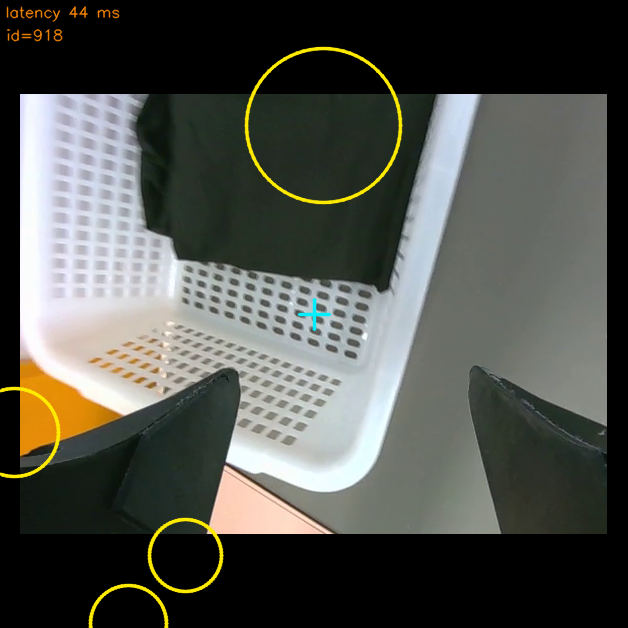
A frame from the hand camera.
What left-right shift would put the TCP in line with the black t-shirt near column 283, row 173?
It comes to 1.9in to the left.
